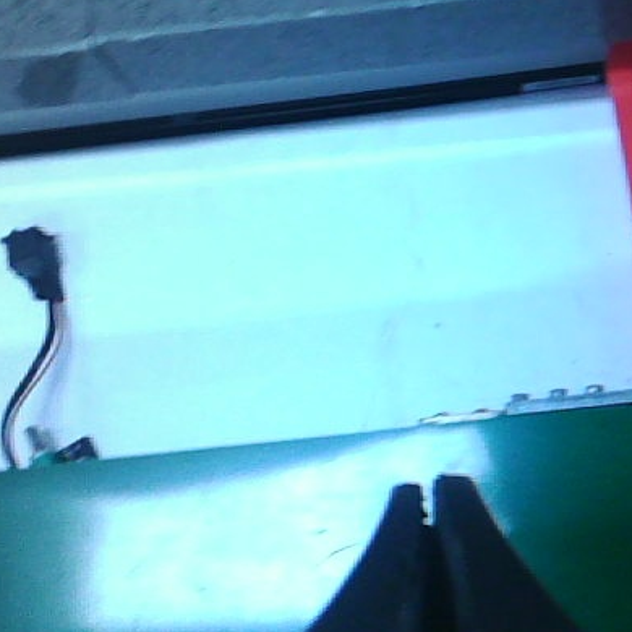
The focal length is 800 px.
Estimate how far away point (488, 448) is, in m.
0.29
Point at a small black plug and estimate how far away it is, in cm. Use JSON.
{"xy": [34, 258], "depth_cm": 39.9}
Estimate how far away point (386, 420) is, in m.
0.37
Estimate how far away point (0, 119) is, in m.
0.41
